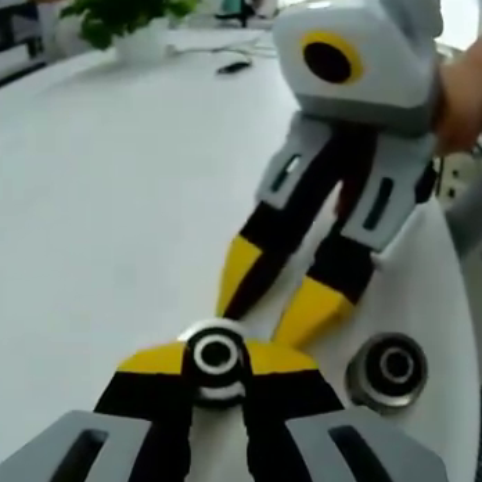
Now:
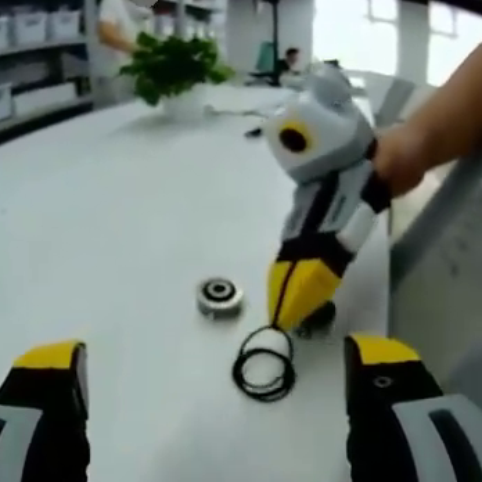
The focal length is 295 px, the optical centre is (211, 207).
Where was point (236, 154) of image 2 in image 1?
[209, 94]
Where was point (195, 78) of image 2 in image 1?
[153, 12]
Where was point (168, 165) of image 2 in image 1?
[120, 115]
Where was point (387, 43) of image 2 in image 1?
out of view
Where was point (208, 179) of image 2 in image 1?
[175, 128]
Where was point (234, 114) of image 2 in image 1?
[202, 51]
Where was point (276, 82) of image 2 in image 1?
[243, 24]
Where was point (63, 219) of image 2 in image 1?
out of view
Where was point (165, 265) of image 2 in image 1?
[114, 288]
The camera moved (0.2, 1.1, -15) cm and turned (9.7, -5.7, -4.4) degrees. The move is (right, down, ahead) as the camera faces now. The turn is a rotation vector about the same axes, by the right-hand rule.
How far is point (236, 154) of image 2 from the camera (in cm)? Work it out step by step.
In image 1: (209, 94)
Lens distortion: too large to triangulate
Depth ≈ 63.1 cm
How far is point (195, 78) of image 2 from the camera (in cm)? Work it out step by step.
In image 1: (153, 12)
Lens distortion: too large to triangulate
Depth ≈ 82.3 cm
